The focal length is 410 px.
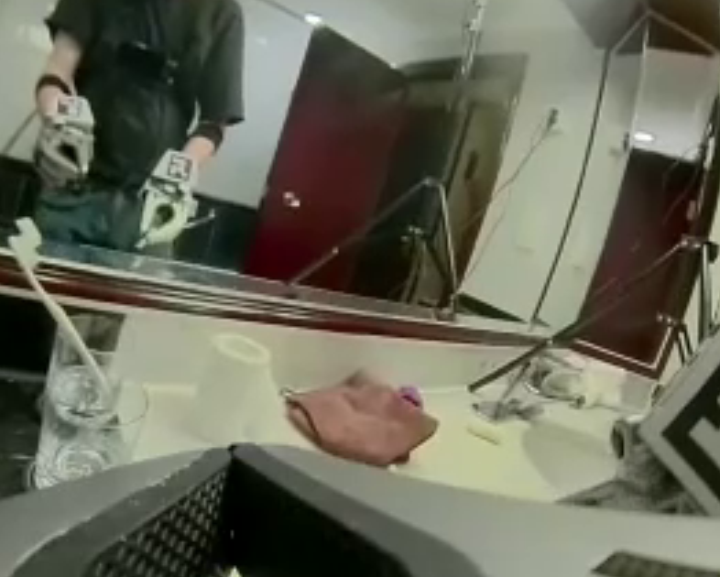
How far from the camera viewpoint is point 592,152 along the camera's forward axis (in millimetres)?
1546

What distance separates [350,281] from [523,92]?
1.354 m

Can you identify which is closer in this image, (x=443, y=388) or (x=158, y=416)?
(x=158, y=416)

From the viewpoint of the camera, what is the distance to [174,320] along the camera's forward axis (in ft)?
1.439

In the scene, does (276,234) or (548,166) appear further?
(276,234)

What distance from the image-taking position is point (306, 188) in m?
2.044

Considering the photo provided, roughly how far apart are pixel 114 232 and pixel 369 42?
74.54 inches

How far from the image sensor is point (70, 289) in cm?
34.7

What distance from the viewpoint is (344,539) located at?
0.230 feet

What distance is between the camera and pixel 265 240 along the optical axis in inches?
78.05

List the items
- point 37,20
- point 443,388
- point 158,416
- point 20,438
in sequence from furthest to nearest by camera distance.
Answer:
point 37,20 → point 443,388 → point 158,416 → point 20,438

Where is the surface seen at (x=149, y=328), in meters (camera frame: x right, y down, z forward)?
(-0.231, 0.050, 0.423)

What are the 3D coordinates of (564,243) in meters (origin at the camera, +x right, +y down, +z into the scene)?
(0.782, -0.156, 1.596)

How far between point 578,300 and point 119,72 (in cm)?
167.1

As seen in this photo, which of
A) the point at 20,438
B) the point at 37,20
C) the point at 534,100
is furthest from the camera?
the point at 534,100

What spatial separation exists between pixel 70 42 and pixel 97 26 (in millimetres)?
80

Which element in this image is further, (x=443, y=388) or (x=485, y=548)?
(x=443, y=388)

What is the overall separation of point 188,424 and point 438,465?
0.333 meters

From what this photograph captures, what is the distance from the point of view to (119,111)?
2.717 feet

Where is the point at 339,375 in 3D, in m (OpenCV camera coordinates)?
(-0.028, 0.133, 0.644)

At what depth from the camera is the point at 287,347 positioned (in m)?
0.558

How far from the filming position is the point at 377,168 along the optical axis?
7.608 ft

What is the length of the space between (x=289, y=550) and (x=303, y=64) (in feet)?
6.903
